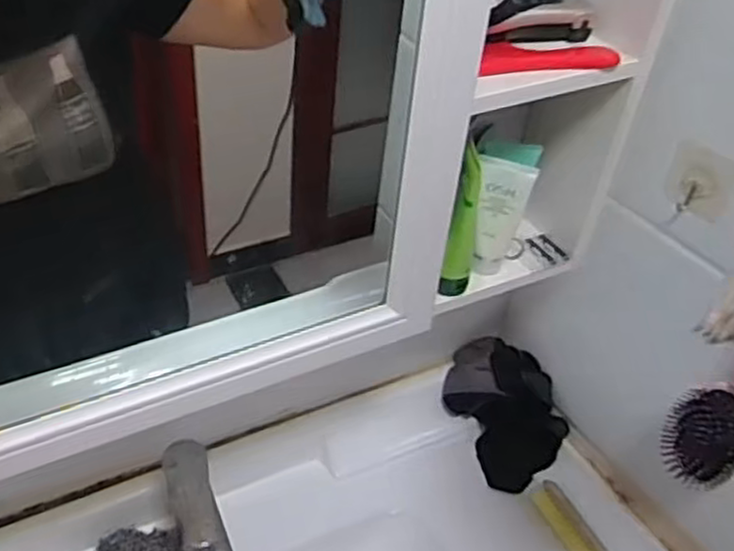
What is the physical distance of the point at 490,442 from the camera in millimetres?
925

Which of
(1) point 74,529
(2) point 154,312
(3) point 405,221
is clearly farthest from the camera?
(2) point 154,312

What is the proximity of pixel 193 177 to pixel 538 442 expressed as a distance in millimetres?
1311

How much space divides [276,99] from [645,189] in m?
1.408

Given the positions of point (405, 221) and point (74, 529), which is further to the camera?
point (74, 529)

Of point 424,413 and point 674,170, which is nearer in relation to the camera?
point 674,170

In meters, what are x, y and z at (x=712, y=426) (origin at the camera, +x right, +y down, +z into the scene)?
(0.297, 0.130, 0.688)

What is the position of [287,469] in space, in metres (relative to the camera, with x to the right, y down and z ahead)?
(-0.098, 0.229, 0.867)

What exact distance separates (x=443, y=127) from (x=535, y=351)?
0.481 metres

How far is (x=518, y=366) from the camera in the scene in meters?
0.928

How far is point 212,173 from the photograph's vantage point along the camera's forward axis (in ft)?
6.651

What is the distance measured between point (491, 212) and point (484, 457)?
0.374 metres

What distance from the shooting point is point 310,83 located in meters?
2.021

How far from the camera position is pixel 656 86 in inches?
26.29

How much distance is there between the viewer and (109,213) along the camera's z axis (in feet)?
3.178

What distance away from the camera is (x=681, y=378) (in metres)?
0.764

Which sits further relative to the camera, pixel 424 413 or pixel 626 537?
pixel 424 413

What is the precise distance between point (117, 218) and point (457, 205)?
1.848ft

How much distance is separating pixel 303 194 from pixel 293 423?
1376mm

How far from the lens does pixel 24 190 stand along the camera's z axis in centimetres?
78.0

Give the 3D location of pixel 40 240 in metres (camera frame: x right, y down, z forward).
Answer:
(-0.404, -0.044, 0.854)

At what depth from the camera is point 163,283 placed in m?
1.084

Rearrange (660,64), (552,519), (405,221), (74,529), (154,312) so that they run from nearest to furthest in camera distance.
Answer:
(405,221) < (660,64) < (74,529) < (552,519) < (154,312)
